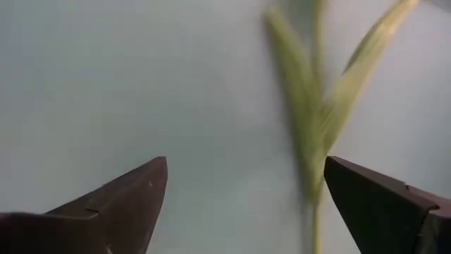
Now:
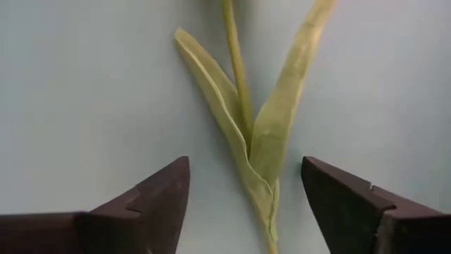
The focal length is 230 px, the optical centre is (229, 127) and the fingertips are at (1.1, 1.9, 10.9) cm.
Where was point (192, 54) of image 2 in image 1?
[279, 31]
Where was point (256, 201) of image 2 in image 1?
[309, 166]
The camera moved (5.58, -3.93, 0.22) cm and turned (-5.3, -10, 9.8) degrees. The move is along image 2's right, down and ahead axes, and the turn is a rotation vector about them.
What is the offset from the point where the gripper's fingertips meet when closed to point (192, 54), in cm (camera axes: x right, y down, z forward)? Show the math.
Same point in image 1: (279, 31)
Lens distortion: small
Without the rotation = (279, 31) rotated by (5.3, 10, -9.8) degrees = (305, -12)
Parallax in x = 305 - 192 = 113 px
Pixels from centre = 305 - 229 = 76 px
Depth = (focal length · move right - pixels from centre · move ahead) / parallax = (230 · 5.58 - 76 · 0.22) / 113 = (1283.4 - 16.72) / 113 = 1266.68 / 113 = 11.2 cm
Right of the camera = (x - centre x) · depth / focal length = (192 - 229) · 11.2 / 230 = -1.8 cm
Down from the camera = (y - centre y) · depth / focal length = (54 - 127) · 11.2 / 230 = -3.6 cm
Offset = (right, down, depth) - fingertips = (-1.8, -3.6, 11.2) - (1.1, 1.9, 10.9) = (-2.9, -5.5, 0.3) cm
If I closed now, would that point be between the fingertips? no
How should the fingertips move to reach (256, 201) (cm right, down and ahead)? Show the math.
Same point in image 1: (309, 166)
Lens distortion: small
Without the rotation = (309, 166) rotated by (5.3, 10, -9.8) degrees = (361, 128)
Parallax in x = 361 - 256 = 105 px
Pixels from centre = 361 - 229 = 132 px
Depth = (focal length · move right - pixels from centre · move ahead) / parallax = (230 · 5.58 - 132 · 0.22) / 105 = (1283.4 - 29.04) / 105 = 1254.36 / 105 = 11.9 cm
Right of the camera = (x - centre x) · depth / focal length = (256 - 229) · 11.9 / 230 = 1.4 cm
Down from the camera = (y - centre y) · depth / focal length = (201 - 127) · 11.9 / 230 = 3.8 cm
Offset = (right, down, depth) - fingertips = (1.4, 3.8, 11.9) - (1.1, 1.9, 10.9) = (0.3, 1.9, 1.0) cm
If I closed now, would that point be between the fingertips? no
